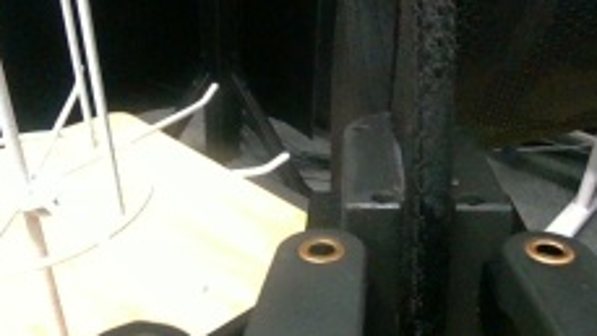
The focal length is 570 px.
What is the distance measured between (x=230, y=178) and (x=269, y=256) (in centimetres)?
13.8

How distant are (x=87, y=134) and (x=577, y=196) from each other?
1446 millimetres

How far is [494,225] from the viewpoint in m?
0.079

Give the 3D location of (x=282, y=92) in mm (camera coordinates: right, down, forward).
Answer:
(-48, -251, 1871)

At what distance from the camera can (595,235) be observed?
1597 mm

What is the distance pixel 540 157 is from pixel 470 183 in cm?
204.8

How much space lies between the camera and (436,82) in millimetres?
70

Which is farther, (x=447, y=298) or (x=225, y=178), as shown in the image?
(x=225, y=178)

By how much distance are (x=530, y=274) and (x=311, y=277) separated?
27 mm

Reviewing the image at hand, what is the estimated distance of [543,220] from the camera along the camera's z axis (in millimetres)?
1643

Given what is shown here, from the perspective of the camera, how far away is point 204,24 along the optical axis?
1647 mm

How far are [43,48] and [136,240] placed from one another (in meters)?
0.904

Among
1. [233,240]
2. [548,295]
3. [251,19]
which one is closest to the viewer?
[548,295]

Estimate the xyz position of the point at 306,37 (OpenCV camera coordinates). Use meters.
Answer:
(0.026, -0.398, 1.715)

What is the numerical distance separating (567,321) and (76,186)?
1.977ft

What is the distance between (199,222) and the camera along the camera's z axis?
560 mm

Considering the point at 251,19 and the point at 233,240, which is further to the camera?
the point at 251,19

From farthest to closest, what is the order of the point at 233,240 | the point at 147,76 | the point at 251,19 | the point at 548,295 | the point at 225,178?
the point at 251,19 > the point at 147,76 > the point at 225,178 > the point at 233,240 > the point at 548,295

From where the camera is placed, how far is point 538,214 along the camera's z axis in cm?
166.0

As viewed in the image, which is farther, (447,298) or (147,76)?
(147,76)

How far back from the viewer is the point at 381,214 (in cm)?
8.0

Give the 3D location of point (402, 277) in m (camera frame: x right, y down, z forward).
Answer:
(0.015, 0.015, 0.080)

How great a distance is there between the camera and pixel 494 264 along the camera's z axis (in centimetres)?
7.6
